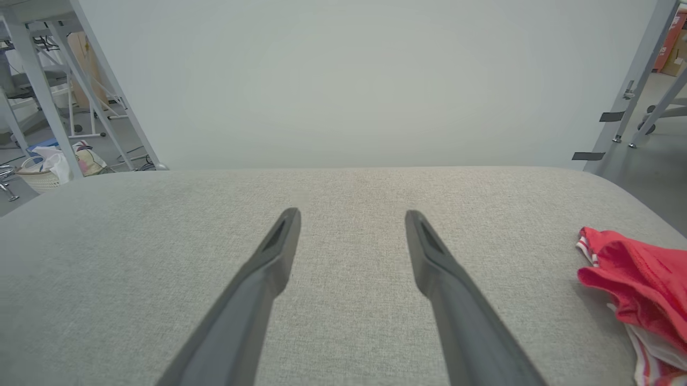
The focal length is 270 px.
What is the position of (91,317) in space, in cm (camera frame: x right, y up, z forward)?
(-24.8, -12.5, 24.8)

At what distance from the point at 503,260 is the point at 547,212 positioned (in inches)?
4.72

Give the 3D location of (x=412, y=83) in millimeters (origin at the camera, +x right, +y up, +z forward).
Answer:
(149, 228, 558)

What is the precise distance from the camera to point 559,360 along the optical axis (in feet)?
0.618

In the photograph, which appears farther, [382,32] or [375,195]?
[382,32]

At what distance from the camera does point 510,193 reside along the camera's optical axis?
1.193ft

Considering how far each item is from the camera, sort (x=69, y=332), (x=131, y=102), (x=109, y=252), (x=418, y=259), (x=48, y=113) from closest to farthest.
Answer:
(x=418, y=259), (x=69, y=332), (x=109, y=252), (x=131, y=102), (x=48, y=113)

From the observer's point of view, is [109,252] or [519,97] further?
[519,97]

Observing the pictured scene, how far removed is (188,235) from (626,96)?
827 mm

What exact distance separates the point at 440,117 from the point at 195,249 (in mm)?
537

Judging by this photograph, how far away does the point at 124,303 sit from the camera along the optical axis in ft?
0.846

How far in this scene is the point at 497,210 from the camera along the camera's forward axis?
0.333 metres

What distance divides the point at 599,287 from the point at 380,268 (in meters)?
0.183

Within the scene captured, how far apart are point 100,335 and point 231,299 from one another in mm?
277

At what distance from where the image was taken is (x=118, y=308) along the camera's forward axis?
254mm

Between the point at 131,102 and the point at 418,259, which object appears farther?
the point at 131,102

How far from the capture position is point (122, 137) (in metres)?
1.902

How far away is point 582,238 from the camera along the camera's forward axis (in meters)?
0.276

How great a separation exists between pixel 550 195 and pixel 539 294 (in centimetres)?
18.4

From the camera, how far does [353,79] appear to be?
574 mm

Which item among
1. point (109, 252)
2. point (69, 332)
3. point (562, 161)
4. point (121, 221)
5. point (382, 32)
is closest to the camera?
point (69, 332)

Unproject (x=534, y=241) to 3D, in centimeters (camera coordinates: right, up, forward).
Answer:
(21.2, -5.5, 28.5)

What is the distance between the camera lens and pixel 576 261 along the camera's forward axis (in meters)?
0.259
